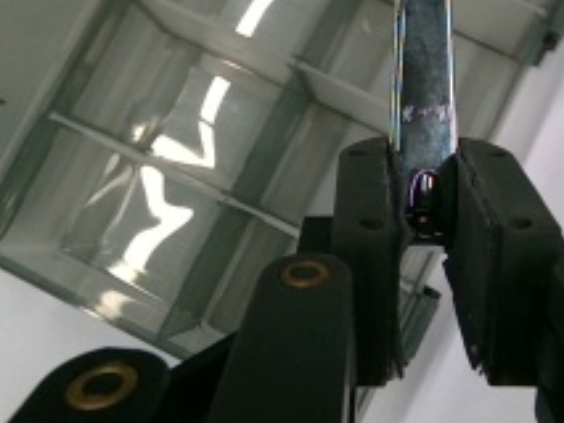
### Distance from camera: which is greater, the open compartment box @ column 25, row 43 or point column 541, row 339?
the open compartment box @ column 25, row 43

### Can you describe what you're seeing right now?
My black gripper is holding a shiny metal object above a clear, divided plastic container on a white surface.

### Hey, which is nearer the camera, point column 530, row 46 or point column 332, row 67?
It looks like point column 530, row 46 is nearer.

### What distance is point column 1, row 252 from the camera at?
About 19.9 centimeters from the camera.

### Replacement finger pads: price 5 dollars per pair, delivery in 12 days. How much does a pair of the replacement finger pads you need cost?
A pair costs 5 dollars.

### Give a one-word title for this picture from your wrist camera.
Gripping

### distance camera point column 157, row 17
The camera is 21.4 centimeters from point column 157, row 17.

